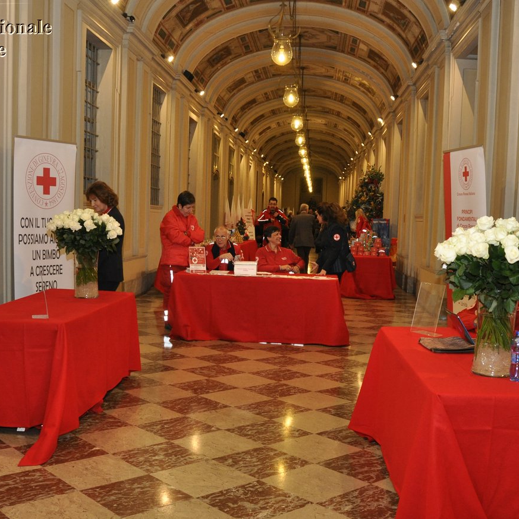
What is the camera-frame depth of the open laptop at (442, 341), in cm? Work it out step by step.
Edges: (418, 340), (474, 340)
Real size across the line of sight: about 28.6 cm
Apparent size = 474 - 418 = 56 px
Focal length: about 700 px
Depth = focal length * real size / apparent size = 700 * 28.6 / 56 = 357.5 cm
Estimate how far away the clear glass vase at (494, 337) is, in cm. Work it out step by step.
Edges: (484, 306), (476, 374)
Real size across the line of sight: about 29.7 cm
Apparent size = sqrt((484 - 476)^2 + (374 - 306)^2) = 68 px
Depth = focal length * real size / apparent size = 700 * 29.7 / 68 = 305.7 cm
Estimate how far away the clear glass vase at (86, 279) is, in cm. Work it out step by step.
Edges: (86, 255), (86, 298)
Real size across the line of sight: about 32.2 cm
Apparent size = 298 - 255 = 43 px
Depth = focal length * real size / apparent size = 700 * 32.2 / 43 = 524.2 cm
